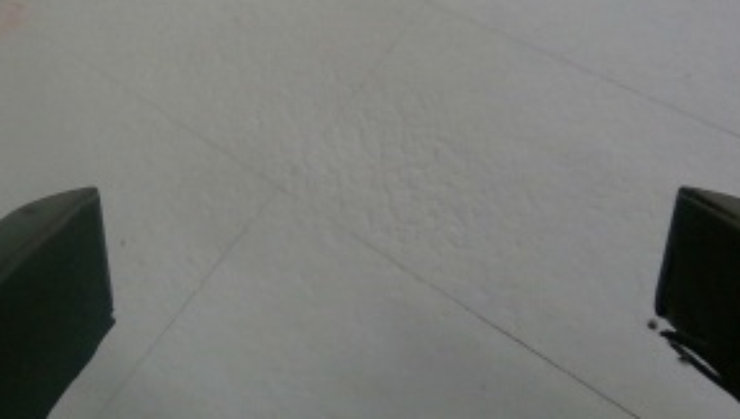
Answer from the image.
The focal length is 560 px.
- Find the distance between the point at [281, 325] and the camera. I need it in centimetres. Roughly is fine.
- 17 cm
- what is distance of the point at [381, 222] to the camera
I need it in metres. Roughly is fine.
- 0.18 m
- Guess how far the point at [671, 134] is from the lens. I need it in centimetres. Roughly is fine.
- 18 cm
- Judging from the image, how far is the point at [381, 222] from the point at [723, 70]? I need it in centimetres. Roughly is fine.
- 13 cm
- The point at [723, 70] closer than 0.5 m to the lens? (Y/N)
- Y
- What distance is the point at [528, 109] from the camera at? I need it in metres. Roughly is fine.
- 0.19 m
